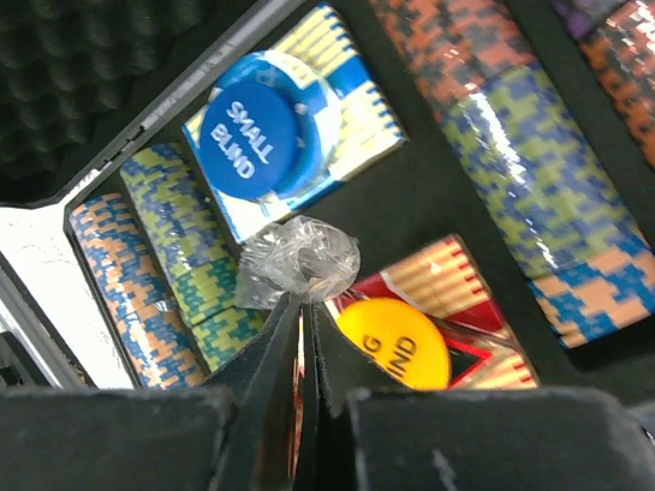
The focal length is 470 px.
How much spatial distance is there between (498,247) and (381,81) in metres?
0.08

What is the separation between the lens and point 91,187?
26.8 centimetres

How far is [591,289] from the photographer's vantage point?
153mm

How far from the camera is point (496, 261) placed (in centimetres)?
17.8

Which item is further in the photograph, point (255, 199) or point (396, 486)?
point (255, 199)

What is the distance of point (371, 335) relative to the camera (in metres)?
0.18

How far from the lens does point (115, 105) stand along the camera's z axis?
0.24 m

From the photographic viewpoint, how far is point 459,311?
178 millimetres

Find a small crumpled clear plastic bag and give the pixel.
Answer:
(304,257)

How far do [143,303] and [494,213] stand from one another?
18.1 cm

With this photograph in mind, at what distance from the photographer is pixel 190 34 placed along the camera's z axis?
0.715 ft

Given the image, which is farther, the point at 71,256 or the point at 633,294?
the point at 71,256

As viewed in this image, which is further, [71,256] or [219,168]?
[71,256]

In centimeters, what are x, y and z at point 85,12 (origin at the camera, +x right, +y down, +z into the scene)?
(-10.2, -9.9, 19.4)

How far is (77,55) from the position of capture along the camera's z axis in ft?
0.69

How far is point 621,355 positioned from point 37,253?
0.41 metres

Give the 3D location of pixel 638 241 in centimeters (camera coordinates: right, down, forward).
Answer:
(10.0, -0.1, 15.4)

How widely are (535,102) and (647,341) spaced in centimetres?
9.0

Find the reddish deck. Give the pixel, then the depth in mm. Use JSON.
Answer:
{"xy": [465, 283], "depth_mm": 177}
